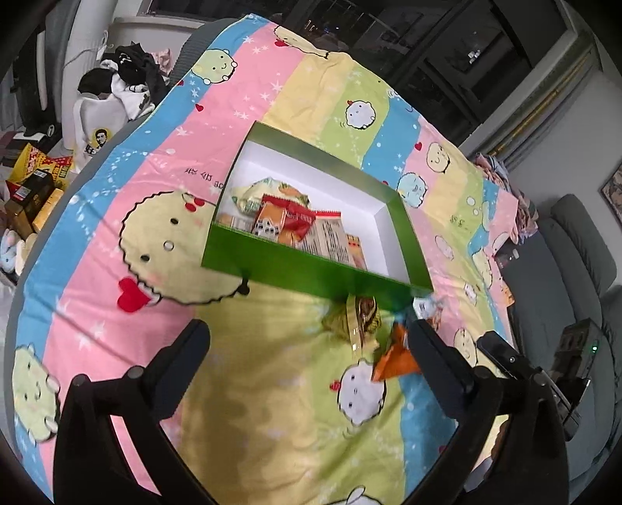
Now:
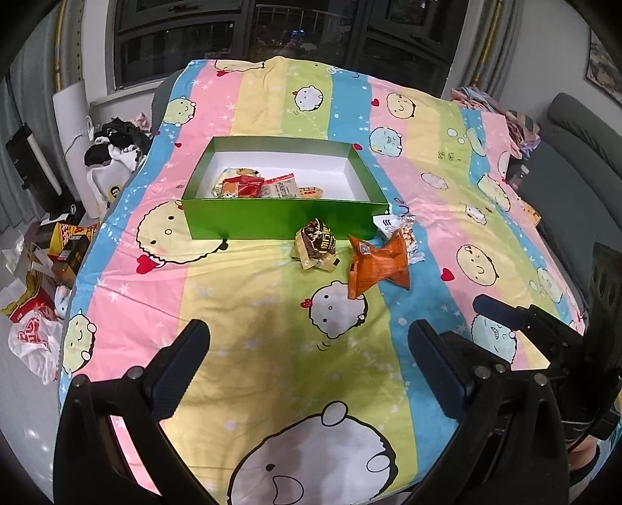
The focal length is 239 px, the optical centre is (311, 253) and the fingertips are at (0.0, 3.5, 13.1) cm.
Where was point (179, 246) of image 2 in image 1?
[182, 274]
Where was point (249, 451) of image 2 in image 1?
out of view
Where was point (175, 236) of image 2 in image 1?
[179, 256]
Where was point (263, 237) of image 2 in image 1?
[293, 288]
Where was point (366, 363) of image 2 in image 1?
[380, 447]
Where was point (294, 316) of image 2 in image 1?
[322, 400]
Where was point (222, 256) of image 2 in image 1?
[242, 307]
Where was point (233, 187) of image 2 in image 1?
[277, 213]
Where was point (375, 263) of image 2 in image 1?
[412, 358]
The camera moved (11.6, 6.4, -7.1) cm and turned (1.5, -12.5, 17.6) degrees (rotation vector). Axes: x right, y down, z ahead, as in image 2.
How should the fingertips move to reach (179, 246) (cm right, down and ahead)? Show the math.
Match in image 1: (182, 274)
Lens distortion: too large to triangulate
Depth ≈ 28.8 cm
Right of the camera ≈ -17.9 cm
Down from the camera ≈ -1.0 cm
Offset = (right, down, depth) - fingertips = (-17.9, -1.0, 28.8) - (0.0, 3.5, 13.1) = (-17.9, -4.5, 15.7) cm
Between the fingers? no
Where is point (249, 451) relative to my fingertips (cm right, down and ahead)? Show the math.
Match in image 1: out of view, so can't triangulate
Depth ≈ 14.8 cm
Right of the camera ≈ -5.4 cm
Down from the camera ≈ 17.0 cm
Offset = (right, down, depth) - fingertips = (-5.4, 17.0, 14.8) - (0.0, 3.5, 13.1) = (-5.4, 13.5, 1.7) cm
Between the fingers? no
